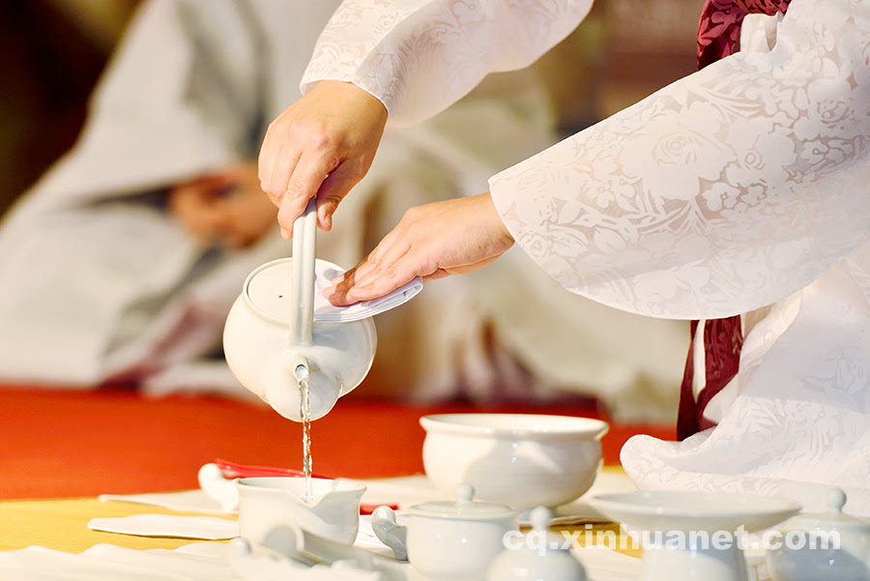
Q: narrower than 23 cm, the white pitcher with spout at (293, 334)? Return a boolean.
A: True
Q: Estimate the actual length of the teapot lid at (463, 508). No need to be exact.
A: 8 cm
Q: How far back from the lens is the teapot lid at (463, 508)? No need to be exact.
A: 115 cm
